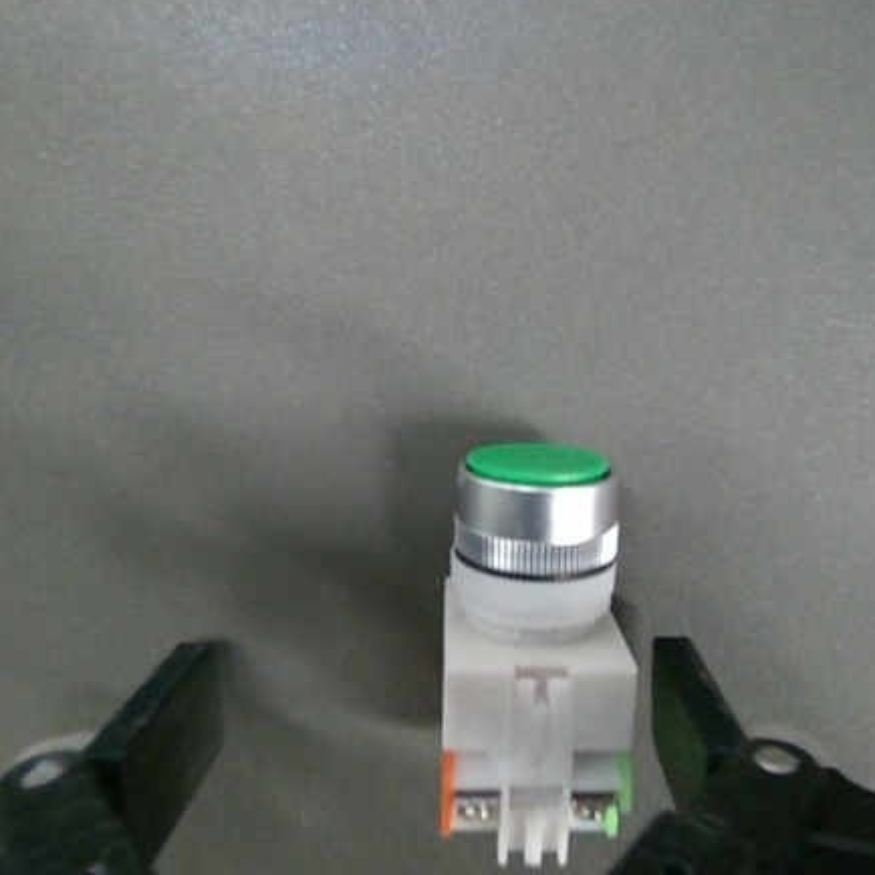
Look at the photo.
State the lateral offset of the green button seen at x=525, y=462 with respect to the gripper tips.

1.7 cm right

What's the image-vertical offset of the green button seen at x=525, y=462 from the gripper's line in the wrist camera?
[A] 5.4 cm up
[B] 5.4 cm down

[A] 5.4 cm up

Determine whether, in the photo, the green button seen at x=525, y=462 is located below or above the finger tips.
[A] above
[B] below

[A] above

